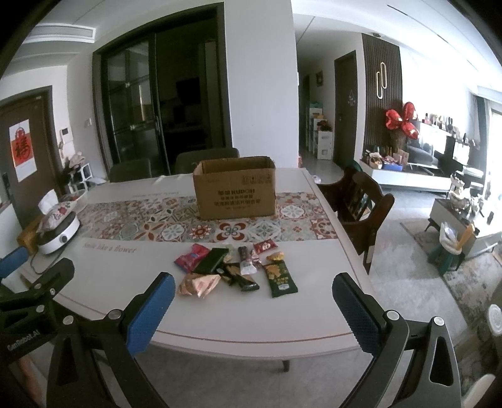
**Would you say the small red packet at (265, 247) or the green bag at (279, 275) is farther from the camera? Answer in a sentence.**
For the small red packet at (265, 247) versus the green bag at (279, 275), the deeper object is the small red packet.

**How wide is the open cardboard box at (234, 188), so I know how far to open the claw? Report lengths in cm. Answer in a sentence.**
For the open cardboard box at (234, 188), the width is 22.3 cm.

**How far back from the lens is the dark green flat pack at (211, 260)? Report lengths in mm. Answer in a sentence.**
Measured from the camera, the dark green flat pack at (211, 260) is 403 mm away.

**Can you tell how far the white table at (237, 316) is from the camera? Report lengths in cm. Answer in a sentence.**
The range from the camera to the white table at (237, 316) is 30.8 cm.

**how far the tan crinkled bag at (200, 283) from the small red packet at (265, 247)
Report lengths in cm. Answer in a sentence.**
The 3D distance between the tan crinkled bag at (200, 283) and the small red packet at (265, 247) comes to 17.7 cm.

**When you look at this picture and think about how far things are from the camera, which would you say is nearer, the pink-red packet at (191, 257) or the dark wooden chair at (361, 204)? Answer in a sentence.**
Between the pink-red packet at (191, 257) and the dark wooden chair at (361, 204), the one that comes first in depth is the pink-red packet.

